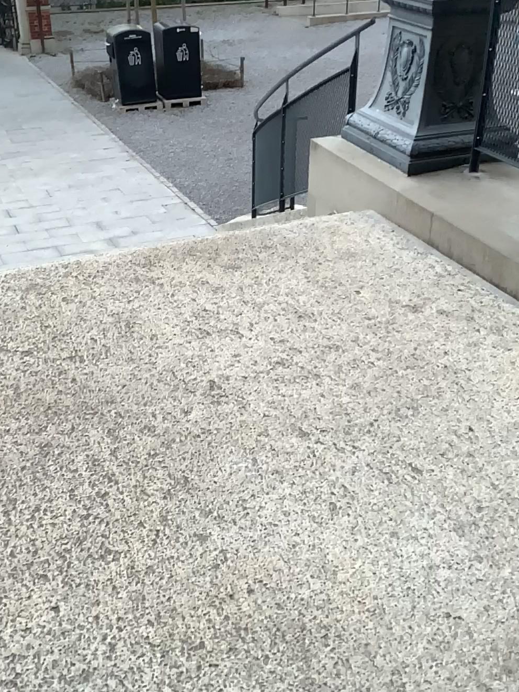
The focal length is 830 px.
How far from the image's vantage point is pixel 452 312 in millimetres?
3022

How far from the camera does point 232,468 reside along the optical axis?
2.24m

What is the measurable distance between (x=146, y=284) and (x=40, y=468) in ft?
3.78

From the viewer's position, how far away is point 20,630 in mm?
1773

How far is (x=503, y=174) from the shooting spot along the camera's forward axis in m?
3.82

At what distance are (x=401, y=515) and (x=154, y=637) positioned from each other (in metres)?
0.68

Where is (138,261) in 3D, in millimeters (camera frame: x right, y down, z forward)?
(-501, -351, 3431)

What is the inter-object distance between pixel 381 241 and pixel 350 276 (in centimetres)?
38

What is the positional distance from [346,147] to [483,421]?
2.13 meters

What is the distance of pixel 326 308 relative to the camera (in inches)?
120

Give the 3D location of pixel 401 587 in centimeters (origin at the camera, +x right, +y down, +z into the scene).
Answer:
(32, 54, 187)

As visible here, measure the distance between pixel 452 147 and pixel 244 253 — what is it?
47.5 inches

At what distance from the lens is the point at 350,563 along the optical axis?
194cm

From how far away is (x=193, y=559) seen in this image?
6.40 ft

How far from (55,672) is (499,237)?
2.30 meters

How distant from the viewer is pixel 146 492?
2158 millimetres

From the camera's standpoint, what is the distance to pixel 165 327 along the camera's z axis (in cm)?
293

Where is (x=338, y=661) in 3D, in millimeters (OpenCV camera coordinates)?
(159, 636, 1699)
